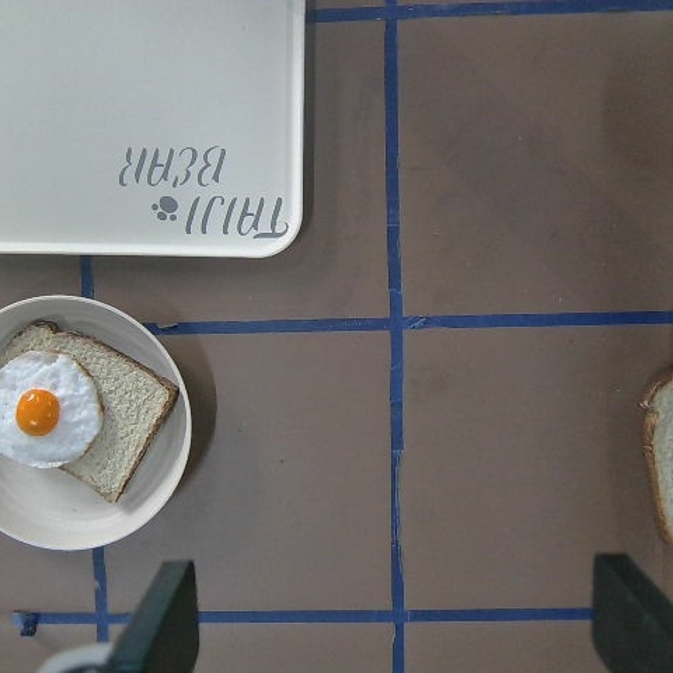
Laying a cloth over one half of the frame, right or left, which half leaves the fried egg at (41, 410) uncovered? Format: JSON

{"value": "right"}

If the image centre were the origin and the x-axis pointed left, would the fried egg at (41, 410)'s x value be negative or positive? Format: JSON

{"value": "positive"}

